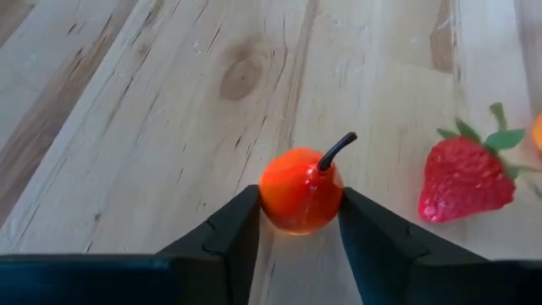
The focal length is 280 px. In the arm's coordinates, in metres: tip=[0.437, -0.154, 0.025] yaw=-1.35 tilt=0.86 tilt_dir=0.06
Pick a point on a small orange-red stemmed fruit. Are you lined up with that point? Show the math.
Small orange-red stemmed fruit: pixel (300, 188)
Spot straight below the gripper: (298, 202)
Error right in the image ≈ -0.005 m
Error up in the image ≈ -0.002 m
Image right, in the arm's axes = (cos(yaw), sin(yaw)) = (cos(-1.35), sin(-1.35)) = (0.219, -0.976)
Image up, in the arm's axes = (-sin(yaw), cos(yaw)) = (0.976, 0.219)
Move = error right × image right + error up × image up = -0.005 × (0.219, -0.976) + (-0.002) × (0.976, 0.219) = (-0.003, 0.004) m
Goal = tip + move = (0.437, -0.154) + (-0.003, 0.004) = (0.434, -0.150) m
Distance to move = √((-0.003)² + 0.004²) = 0.005 m
Lined up (within 0.02 m)? 0.005 < 0.02, so yes
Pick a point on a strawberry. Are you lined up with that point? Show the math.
Strawberry: pixel (467, 179)
Spot straight below the gripper: (298, 202)
Error right in the image ≈ 0.057 m
Error up in the image ≈ 0.004 m
Image right, in the arm's axes = (cos(yaw), sin(yaw)) = (cos(-1.35), sin(-1.35)) = (0.219, -0.976)
Image up, in the arm's axes = (-sin(yaw), cos(yaw)) = (0.976, 0.219)
Move = error right × image right + error up × image up = 0.057 × (0.219, -0.976) + 0.004 × (0.976, 0.219) = (0.016, -0.055) m
Goal = tip + move = (0.437, -0.154) + (0.016, -0.055) = (0.453, -0.209) m
Distance to move = √(0.016² + (-0.055)²) = 0.057 m
Lined up (within 0.02 m)? 0.057 ≥ 0.02, so no
